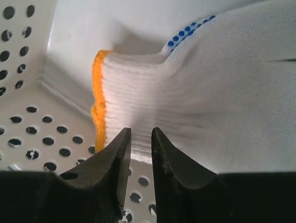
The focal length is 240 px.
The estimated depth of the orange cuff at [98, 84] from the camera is 15 cm.
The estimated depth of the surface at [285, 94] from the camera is 13 cm.
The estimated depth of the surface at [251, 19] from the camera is 11 cm.
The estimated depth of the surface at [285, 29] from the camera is 11 cm.
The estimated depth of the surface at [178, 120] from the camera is 15 cm.
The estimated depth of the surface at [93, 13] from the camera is 15 cm.
